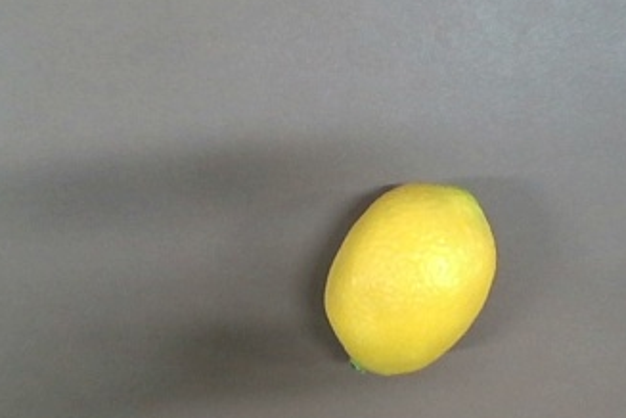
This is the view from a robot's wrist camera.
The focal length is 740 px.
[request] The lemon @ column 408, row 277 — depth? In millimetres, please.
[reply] 288 mm.
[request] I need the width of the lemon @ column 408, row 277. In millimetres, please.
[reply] 63 mm.
